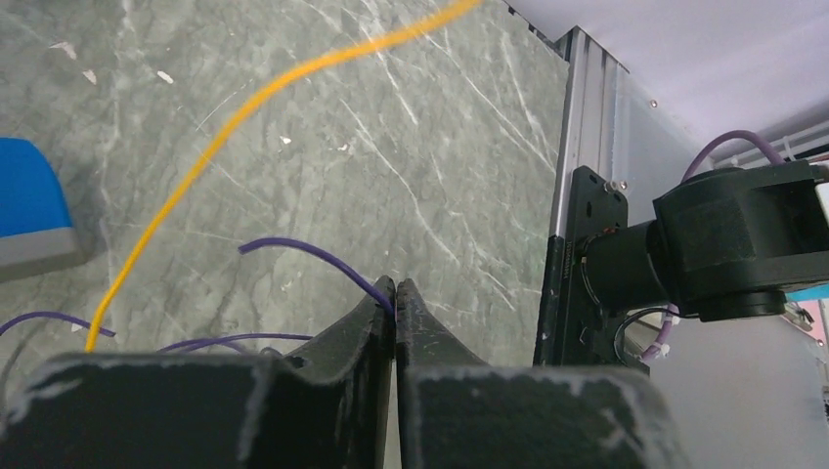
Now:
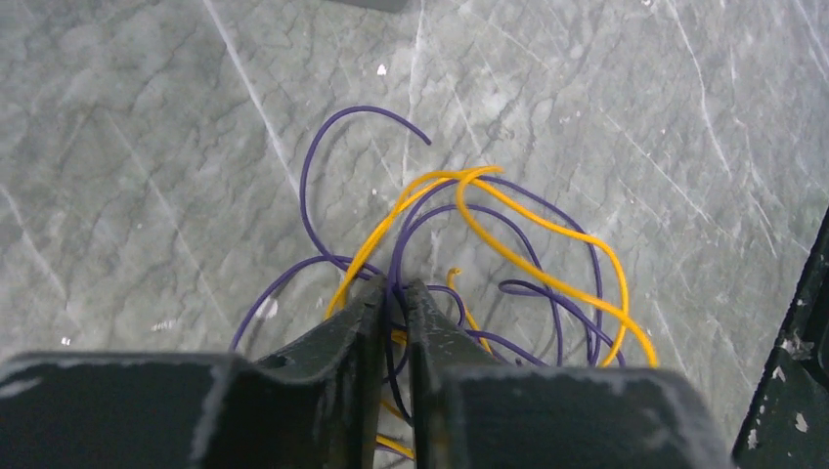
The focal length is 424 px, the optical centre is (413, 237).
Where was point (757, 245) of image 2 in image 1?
[495, 308]
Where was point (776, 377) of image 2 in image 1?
hidden
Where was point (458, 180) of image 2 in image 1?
hidden
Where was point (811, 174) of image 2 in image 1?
[527, 228]
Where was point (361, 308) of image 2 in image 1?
on the gripper
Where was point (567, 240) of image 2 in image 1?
hidden
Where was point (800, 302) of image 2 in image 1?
[543, 336]
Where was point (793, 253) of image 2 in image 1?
[528, 300]
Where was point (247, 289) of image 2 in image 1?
out of view
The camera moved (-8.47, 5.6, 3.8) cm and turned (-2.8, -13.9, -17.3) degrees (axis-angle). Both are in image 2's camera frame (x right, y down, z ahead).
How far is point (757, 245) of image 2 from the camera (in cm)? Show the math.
Match in image 1: (495, 308)
Lens distortion: small
Corrected for the turn = (495, 308) rotated by (2.8, 13.9, 17.3) degrees = (582, 330)
Shift in x = 582 − 757 = -175 px
Pixels from centre = 582 − 413 = 169 px
Depth = (focal length × move right − pixels from centre × move ahead) / shift = (424 × (-8.47) − 169 × 3.8) / (-175) = (-3591.28 − 642.2) / (-175) = -4233.48 / (-175) = 24.2 cm
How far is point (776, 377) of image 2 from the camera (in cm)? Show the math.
Match in image 1: hidden, so can't triangulate
Estimated depth ≈ 23.0 cm
